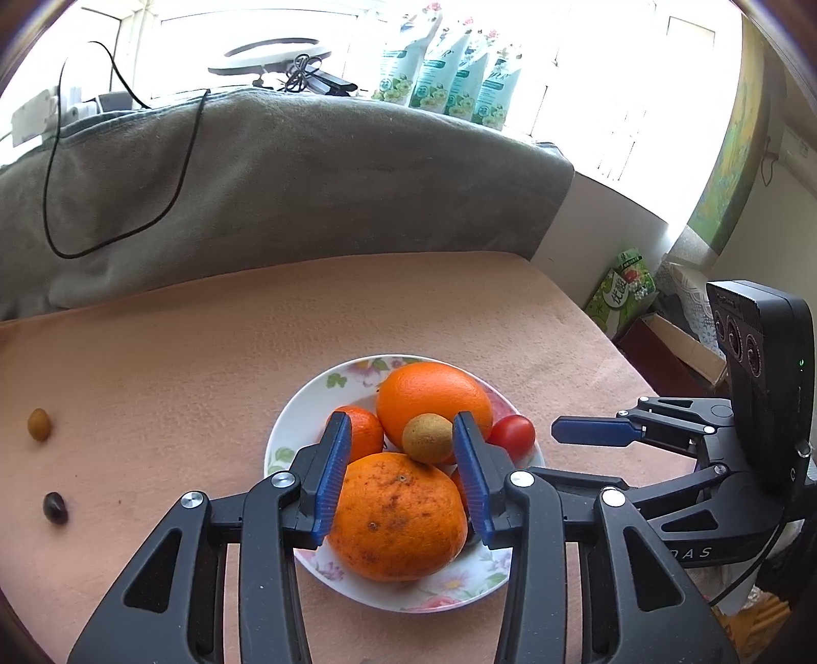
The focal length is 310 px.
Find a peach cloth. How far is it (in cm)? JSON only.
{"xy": [163, 390], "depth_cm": 19.4}
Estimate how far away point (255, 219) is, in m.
0.25
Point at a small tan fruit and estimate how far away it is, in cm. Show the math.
Pixel: (427, 434)
Opposite edges: (427, 413), (427, 463)
Apparent size = 463 − 413 = 50 px
Real size ≈ 2.5 cm
Depth = focal length × real size / apparent size = 310 × 2.5 / 50 = 15.5 cm
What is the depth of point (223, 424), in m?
0.19
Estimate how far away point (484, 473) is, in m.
0.08
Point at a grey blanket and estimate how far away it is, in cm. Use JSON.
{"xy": [290, 178], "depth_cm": 24.0}
